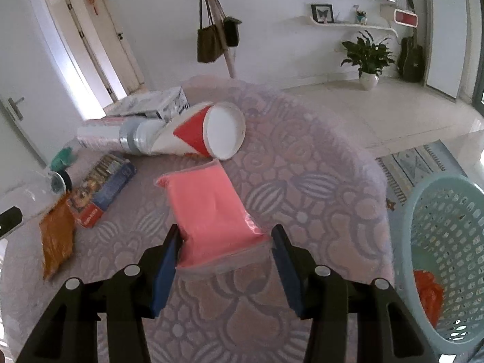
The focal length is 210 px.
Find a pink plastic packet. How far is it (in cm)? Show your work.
Position in the image: (210, 214)
Endpoints: (199, 166), (228, 270)
Span in the image = √((228 − 199)² + (270 − 166)²) = 108 px
Real span ≈ 6.3 cm
Distance = focal length × real span / span in the image = 210 × 6.3 / 108 = 12.2 cm
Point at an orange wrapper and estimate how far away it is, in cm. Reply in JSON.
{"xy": [56, 234], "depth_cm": 18.5}
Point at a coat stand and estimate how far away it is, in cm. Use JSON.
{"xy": [218, 26], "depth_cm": 106.6}
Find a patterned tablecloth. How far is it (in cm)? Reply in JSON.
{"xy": [297, 170], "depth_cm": 16.4}
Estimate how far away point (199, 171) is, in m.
0.124
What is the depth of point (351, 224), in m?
0.124
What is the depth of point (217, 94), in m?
0.273
